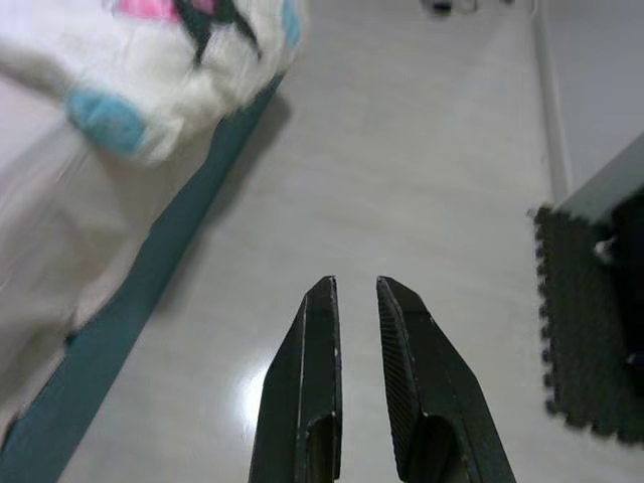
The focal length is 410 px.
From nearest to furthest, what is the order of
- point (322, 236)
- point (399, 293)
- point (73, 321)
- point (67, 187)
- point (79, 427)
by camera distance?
point (399, 293), point (67, 187), point (73, 321), point (79, 427), point (322, 236)

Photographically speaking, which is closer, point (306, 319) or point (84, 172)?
point (306, 319)

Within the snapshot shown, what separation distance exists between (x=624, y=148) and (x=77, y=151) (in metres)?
1.050

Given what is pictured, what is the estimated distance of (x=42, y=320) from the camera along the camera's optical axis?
481 millimetres

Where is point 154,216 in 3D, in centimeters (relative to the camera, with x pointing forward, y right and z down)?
(64.9, -26.8, -3.2)

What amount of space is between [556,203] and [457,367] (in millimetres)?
1206

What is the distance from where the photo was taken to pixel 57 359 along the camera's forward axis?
53.5cm

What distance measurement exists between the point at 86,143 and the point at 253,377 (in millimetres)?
513

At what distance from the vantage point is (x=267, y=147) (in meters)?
1.065

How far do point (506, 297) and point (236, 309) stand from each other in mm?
601

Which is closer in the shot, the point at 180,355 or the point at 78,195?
the point at 78,195

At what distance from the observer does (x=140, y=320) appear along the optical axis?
769mm

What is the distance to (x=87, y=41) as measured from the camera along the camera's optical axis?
429 millimetres

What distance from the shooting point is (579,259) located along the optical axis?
1.014 metres

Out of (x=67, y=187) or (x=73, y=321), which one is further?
(x=73, y=321)

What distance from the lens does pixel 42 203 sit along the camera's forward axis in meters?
0.420

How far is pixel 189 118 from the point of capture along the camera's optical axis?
0.509m

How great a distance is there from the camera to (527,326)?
0.904m

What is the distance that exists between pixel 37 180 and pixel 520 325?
35.80 inches

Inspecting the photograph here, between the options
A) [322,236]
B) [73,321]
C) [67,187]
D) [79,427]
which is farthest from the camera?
[322,236]

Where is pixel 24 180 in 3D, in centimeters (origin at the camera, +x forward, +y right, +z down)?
(39.8, -29.1, -5.5)

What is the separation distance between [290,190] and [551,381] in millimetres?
705

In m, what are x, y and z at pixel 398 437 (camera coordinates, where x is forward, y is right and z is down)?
(0.077, 0.014, 0.038)
